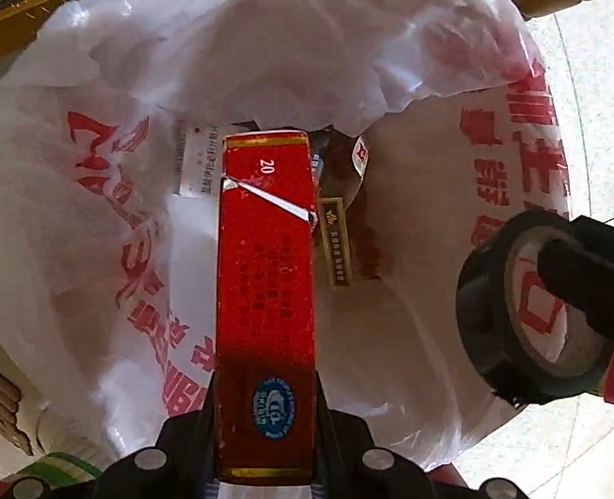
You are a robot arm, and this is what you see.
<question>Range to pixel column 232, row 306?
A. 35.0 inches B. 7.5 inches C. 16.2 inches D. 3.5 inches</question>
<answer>D</answer>
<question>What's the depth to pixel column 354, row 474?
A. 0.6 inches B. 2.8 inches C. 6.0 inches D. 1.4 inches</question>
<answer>B</answer>
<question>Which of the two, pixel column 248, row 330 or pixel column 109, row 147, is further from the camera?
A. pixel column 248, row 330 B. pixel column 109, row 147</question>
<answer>B</answer>
